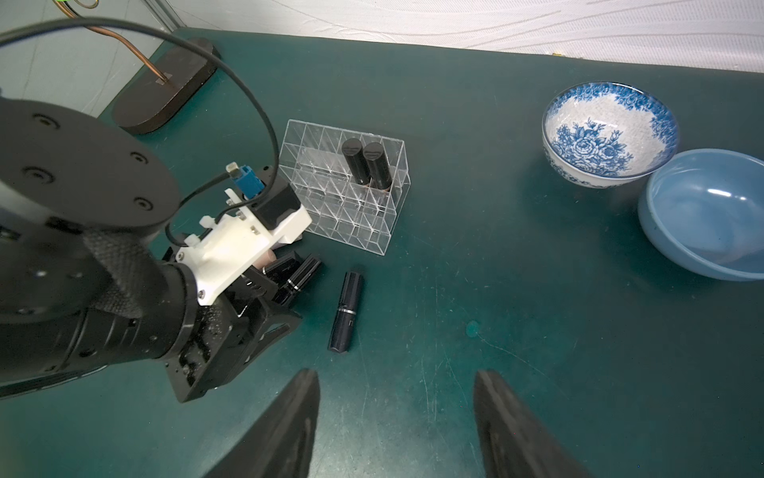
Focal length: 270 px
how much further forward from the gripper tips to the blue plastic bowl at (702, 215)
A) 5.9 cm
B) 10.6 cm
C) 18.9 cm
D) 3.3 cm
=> C)
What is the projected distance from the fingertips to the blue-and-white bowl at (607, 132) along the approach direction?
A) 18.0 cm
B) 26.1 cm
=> B)
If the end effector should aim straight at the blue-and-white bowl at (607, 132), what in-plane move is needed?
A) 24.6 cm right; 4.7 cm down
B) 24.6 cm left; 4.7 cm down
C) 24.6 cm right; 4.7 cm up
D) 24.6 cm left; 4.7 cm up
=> C)
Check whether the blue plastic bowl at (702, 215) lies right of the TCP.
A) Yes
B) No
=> A)
